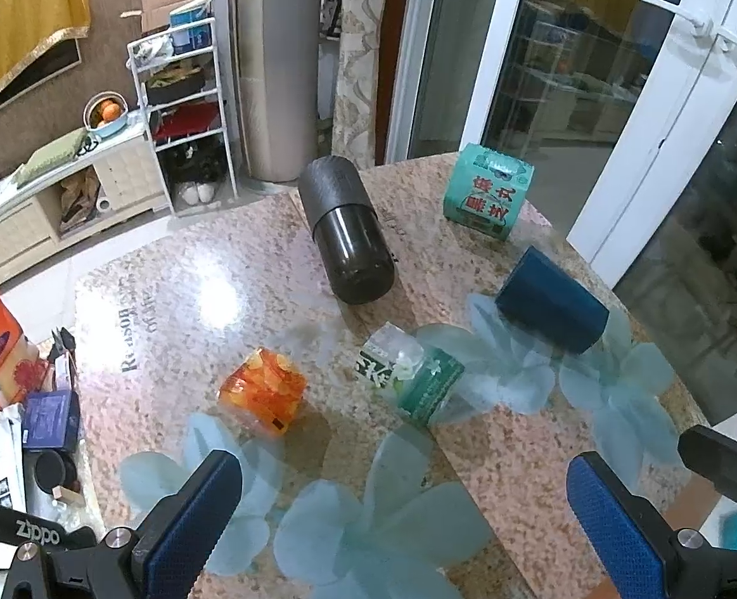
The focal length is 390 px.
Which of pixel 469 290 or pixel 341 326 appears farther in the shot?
pixel 469 290

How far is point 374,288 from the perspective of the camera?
38.8cm

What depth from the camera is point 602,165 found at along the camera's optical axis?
2.171 metres

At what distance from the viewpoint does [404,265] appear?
1.490 feet

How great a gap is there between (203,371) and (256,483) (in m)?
0.125

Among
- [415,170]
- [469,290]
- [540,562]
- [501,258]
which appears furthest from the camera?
[415,170]

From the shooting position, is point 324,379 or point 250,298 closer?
point 324,379

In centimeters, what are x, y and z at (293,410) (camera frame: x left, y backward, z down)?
(6.2, -30.4, 8.9)

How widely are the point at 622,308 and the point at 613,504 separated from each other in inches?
18.27

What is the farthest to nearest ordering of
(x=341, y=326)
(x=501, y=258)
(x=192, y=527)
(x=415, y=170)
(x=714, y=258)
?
(x=714, y=258) > (x=415, y=170) > (x=501, y=258) > (x=341, y=326) > (x=192, y=527)

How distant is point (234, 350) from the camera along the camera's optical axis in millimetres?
376

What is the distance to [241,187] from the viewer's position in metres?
1.689

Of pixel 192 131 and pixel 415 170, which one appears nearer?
pixel 415 170

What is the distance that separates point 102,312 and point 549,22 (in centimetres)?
213.2

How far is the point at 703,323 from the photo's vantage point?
4.005ft

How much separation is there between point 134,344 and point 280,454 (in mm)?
212

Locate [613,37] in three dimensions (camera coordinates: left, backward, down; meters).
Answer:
(-1.440, -1.662, -1.717)

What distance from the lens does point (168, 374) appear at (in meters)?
0.356

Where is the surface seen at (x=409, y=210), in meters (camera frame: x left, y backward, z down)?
(-0.053, -0.516, -0.121)

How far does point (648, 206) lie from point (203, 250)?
0.802 m

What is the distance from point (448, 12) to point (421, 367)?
156.7 cm

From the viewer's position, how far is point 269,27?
3.759ft

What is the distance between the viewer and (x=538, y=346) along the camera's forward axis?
0.396 m
